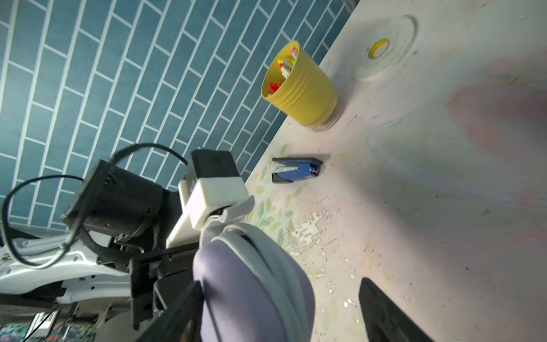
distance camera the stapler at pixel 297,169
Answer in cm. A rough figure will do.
45

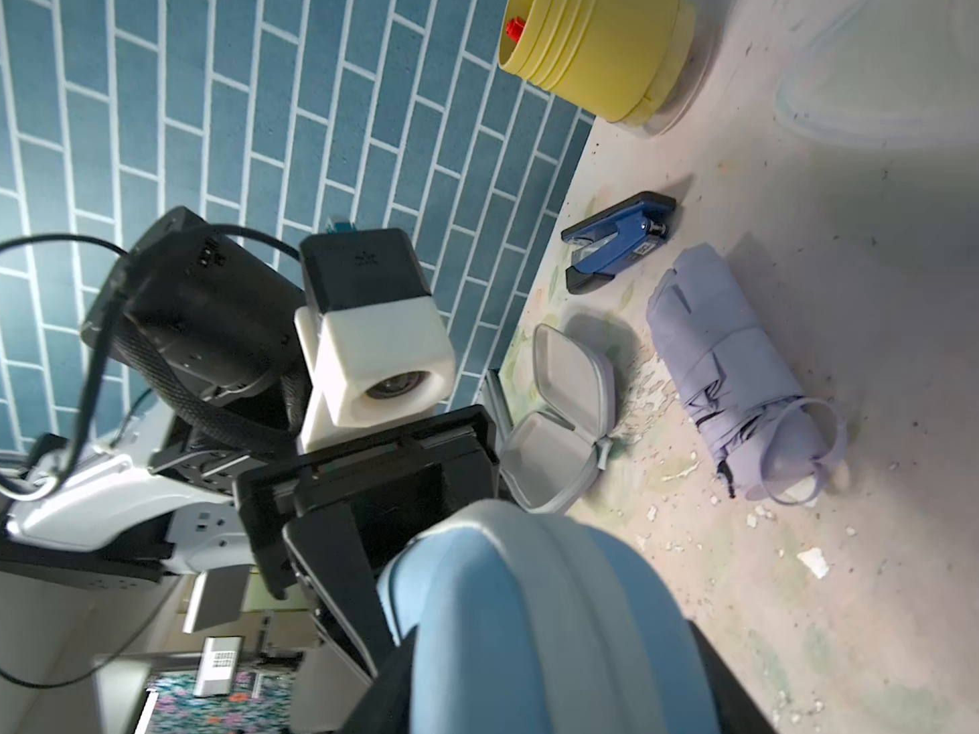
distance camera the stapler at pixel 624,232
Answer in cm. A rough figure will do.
41

